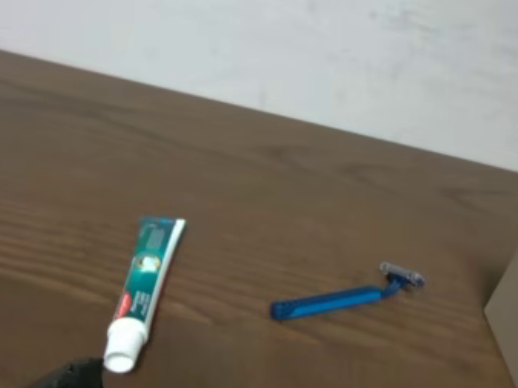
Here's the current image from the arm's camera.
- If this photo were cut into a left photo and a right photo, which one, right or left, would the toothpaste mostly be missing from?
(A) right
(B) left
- A
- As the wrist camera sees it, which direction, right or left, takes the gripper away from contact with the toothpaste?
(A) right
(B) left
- A
